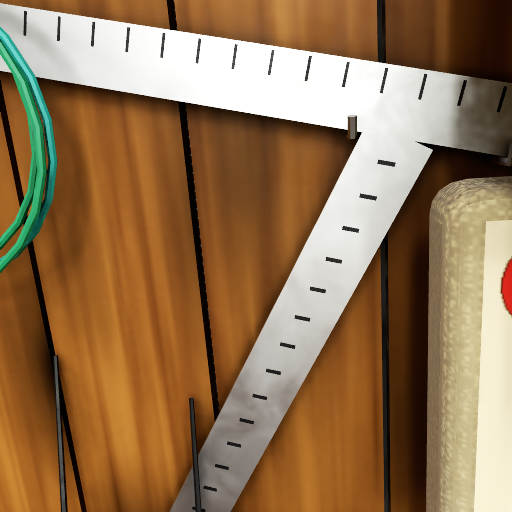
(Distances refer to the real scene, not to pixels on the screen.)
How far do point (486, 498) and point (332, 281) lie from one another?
0.162 metres

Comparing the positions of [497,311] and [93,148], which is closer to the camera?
[497,311]

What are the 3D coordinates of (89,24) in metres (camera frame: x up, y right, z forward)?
(0.161, -0.116, 0.326)

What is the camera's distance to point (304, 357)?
367 millimetres

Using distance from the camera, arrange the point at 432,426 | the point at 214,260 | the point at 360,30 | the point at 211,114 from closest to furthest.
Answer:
1. the point at 432,426
2. the point at 360,30
3. the point at 211,114
4. the point at 214,260

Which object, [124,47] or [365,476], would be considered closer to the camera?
[124,47]

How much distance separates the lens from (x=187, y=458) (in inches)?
16.78

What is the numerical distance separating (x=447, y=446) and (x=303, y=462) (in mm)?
174

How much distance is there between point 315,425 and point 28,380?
26.3 cm

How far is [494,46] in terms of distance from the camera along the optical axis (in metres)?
0.310

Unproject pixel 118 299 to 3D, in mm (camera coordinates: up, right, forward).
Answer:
(-37, -116, 395)

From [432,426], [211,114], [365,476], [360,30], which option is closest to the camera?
[432,426]

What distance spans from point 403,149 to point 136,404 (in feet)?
1.014

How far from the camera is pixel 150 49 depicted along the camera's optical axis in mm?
324

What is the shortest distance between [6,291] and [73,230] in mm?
88

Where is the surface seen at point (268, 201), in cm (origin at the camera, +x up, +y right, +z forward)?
(4.2, 1.0, 35.7)

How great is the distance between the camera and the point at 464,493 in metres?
0.265

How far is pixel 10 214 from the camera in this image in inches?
15.30

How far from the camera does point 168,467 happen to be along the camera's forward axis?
0.432m

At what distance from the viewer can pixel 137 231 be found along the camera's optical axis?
37.7cm

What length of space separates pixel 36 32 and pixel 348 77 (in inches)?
8.74

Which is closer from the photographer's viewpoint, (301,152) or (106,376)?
(301,152)

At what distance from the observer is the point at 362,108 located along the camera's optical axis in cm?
31.5
